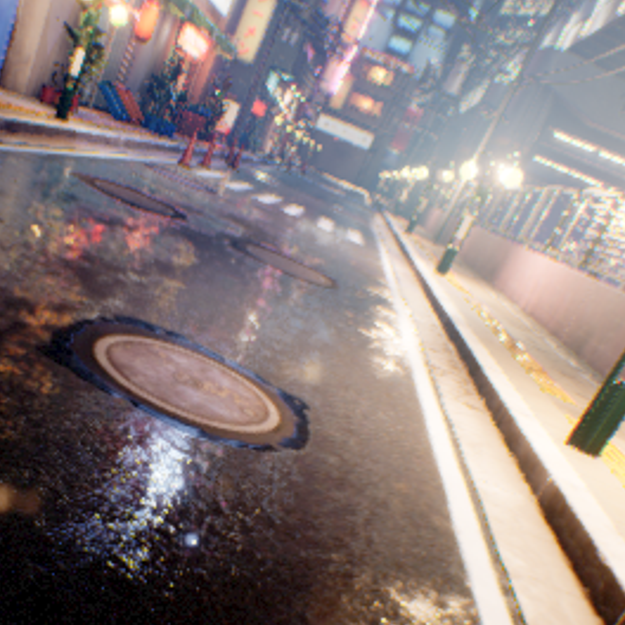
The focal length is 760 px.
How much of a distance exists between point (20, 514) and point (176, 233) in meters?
6.45

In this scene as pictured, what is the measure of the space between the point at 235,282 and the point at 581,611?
4500 millimetres

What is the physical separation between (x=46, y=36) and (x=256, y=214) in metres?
5.24

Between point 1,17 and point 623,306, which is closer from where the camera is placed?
point 623,306

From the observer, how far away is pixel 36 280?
4.47 m

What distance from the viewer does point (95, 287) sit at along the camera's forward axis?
489 centimetres

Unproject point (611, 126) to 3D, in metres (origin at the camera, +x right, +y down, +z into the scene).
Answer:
(13.16, -8.05, 39.40)

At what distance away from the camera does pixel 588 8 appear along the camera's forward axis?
38.3m

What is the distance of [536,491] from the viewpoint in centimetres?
458

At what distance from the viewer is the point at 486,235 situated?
846 inches

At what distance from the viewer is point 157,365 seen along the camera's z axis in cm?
397

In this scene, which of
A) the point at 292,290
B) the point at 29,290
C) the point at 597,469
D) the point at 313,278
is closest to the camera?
the point at 29,290

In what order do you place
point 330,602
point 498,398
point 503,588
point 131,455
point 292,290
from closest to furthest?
point 330,602, point 131,455, point 503,588, point 498,398, point 292,290

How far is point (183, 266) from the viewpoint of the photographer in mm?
6813

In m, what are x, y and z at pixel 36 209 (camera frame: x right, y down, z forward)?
(-2.40, -0.88, 6.42)

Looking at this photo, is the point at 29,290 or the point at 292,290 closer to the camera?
the point at 29,290

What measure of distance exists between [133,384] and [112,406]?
0.36 metres

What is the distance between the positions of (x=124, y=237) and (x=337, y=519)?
4.44m

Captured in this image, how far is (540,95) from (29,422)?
131ft

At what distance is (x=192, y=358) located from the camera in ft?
14.3

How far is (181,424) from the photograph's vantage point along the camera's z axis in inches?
132

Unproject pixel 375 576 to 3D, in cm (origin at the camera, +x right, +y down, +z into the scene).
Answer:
(23, 100, 281)

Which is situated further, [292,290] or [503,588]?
[292,290]
